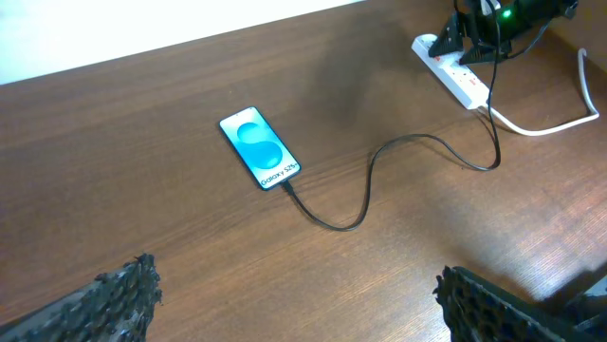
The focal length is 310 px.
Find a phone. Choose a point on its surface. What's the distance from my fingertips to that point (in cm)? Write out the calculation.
Where the fingertips would meet: at (301, 280), depth ~ 9.5 cm
Phone: at (268, 160), depth ~ 51.7 cm
Forward = object depth - fingertip depth = 51.7 - 9.5 = 42.2 cm
Right of the fingertips ~ -5.8 cm
Down from the fingertips ~ -5.3 cm
Straight-line distance = sqrt(forward**2 + right**2 + down**2) = sqrt(42.2**2 + (-5.8)**2 + (-5.3)**2) = 42.9 cm
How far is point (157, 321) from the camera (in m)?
0.393
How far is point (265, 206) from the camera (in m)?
0.485
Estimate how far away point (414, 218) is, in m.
0.503
